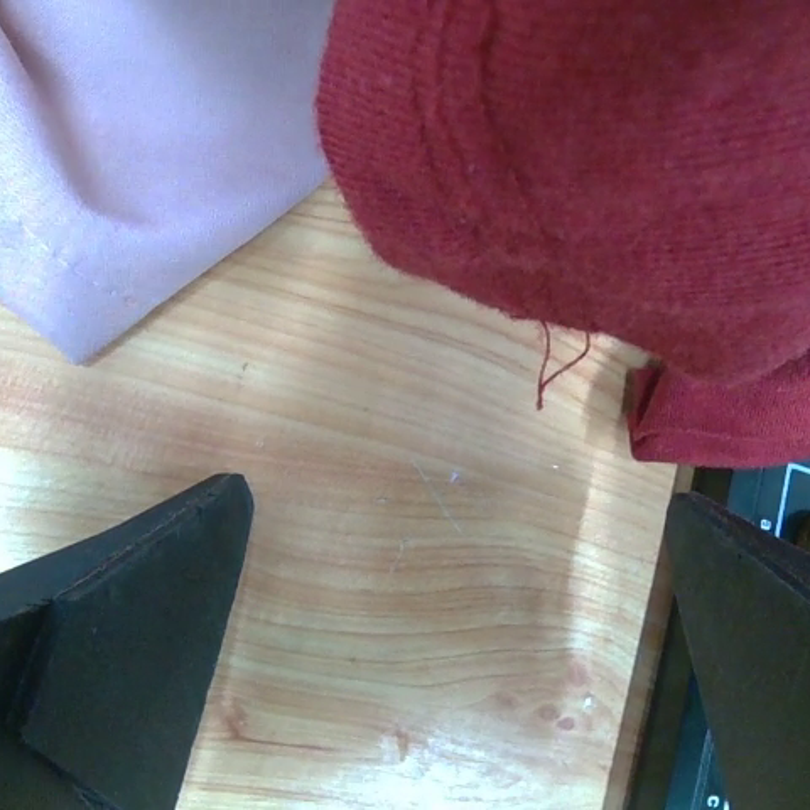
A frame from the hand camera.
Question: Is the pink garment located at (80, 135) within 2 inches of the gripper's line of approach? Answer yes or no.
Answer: No.

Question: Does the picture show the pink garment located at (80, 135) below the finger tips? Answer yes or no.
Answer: No.

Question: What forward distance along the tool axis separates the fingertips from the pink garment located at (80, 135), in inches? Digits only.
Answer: 1.7

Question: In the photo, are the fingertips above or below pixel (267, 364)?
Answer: Below.

